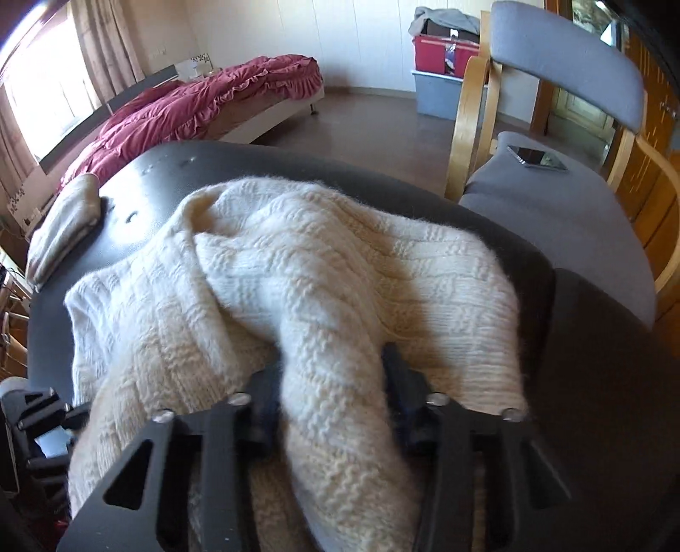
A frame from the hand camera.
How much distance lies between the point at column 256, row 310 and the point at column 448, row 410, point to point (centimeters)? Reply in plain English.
The point at column 256, row 310 and the point at column 448, row 410 are 8.1cm apart.
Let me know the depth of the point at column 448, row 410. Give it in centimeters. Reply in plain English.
The point at column 448, row 410 is at a depth of 6.7cm.
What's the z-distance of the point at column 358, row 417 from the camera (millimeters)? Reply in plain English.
The point at column 358, row 417 is at a depth of 69mm.
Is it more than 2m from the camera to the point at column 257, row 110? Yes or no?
no
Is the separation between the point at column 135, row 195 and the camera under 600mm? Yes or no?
yes
